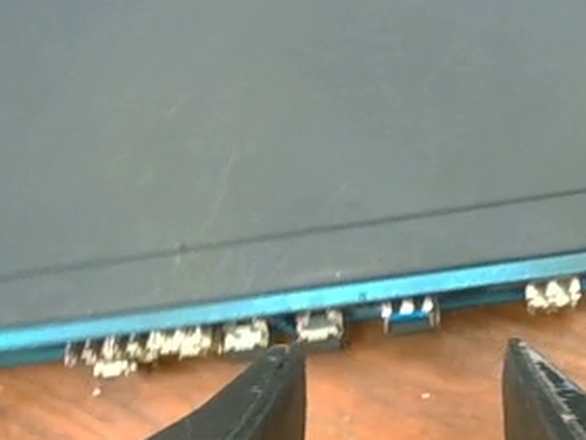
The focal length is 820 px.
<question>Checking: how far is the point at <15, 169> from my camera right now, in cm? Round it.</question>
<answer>around 26 cm</answer>
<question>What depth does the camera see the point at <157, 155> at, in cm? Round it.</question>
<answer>around 25 cm</answer>
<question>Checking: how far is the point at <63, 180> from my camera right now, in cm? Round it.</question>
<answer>around 25 cm</answer>
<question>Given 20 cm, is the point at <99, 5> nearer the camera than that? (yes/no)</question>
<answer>no</answer>
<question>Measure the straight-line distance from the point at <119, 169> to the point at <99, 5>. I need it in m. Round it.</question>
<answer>around 0.06 m</answer>
